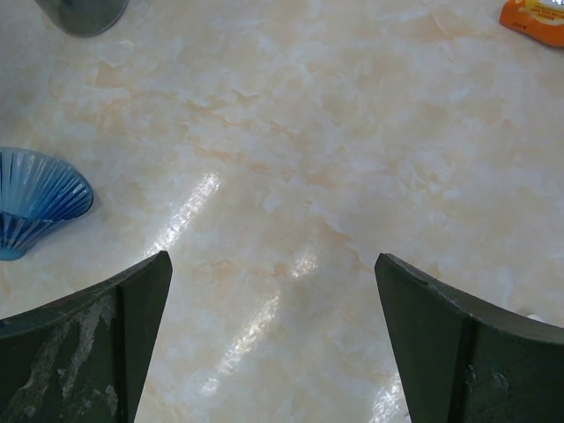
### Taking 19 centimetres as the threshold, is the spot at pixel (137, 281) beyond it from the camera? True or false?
false

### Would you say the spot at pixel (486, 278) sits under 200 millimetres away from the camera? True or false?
false

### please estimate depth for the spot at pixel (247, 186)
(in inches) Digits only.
11.7

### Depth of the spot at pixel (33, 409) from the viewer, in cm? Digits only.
6.7

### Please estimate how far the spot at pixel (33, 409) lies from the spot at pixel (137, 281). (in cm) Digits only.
4.9

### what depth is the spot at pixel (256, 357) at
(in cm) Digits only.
27.0

